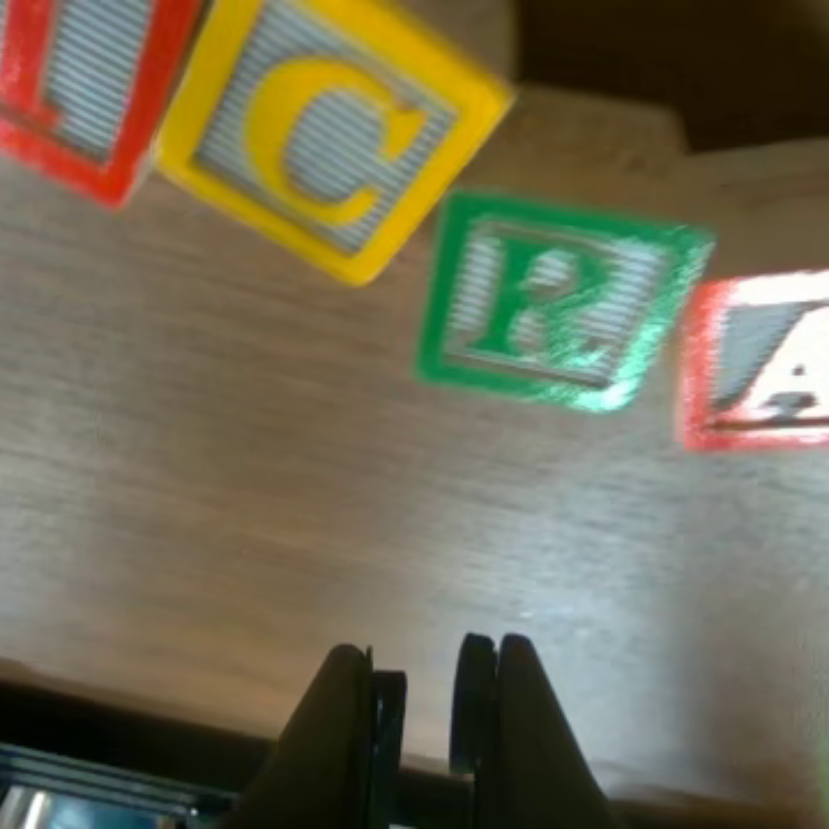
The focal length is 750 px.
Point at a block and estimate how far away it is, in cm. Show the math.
Position in the image: (335, 113)
Edge pixels: (198, 44), (442, 187)
Size in pixels = √((442 − 198)² + (187 − 44)²) = 283 px
True size ≈ 2.9 cm
Distance from the camera = focal length × true size ÷ size in pixels = 750 × 2.9 ÷ 283 = 7.7 cm
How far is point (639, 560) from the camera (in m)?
0.178
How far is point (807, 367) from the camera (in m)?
0.095
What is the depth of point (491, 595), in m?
0.198
